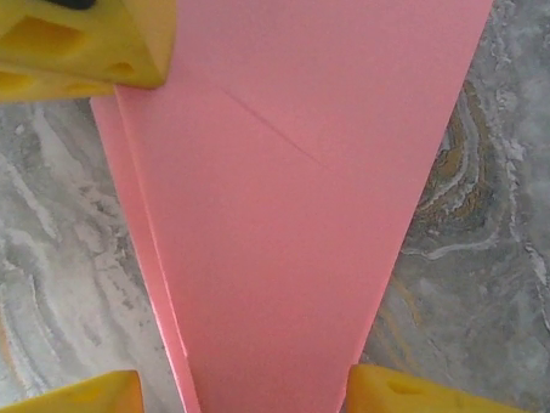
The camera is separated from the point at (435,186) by 136 mm.
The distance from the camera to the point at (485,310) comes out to 129 mm.
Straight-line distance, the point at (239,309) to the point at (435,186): 65 mm.
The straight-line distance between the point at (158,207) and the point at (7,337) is 57 mm.
